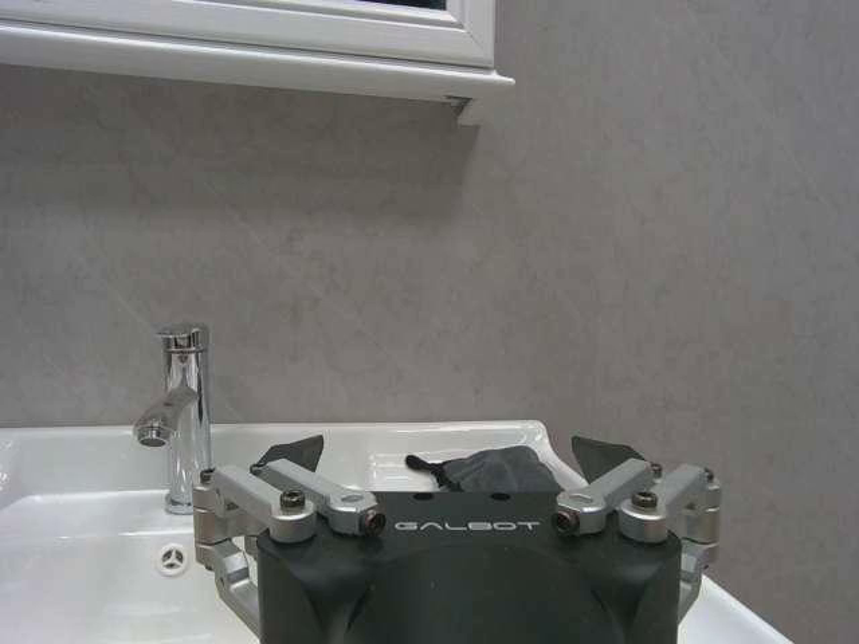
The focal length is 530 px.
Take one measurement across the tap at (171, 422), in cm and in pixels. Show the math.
Real span ≈ 18.9 cm
Edges: (169, 326), (173, 513)
Apparent span = sqrt((173 - 169)^2 + (513 - 326)^2) = 187 px
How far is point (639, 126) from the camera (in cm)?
61.0
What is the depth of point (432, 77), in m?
0.474
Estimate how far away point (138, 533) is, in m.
0.489
